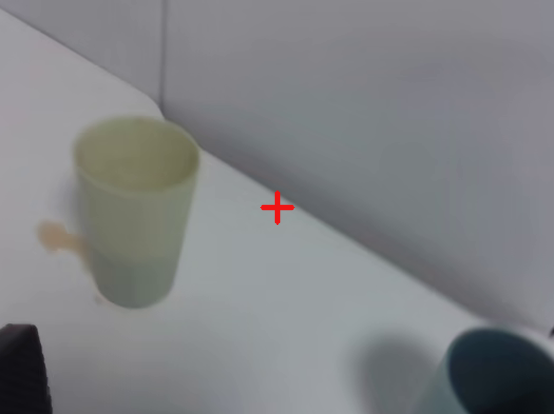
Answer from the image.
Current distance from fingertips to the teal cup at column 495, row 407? ~0.251 m
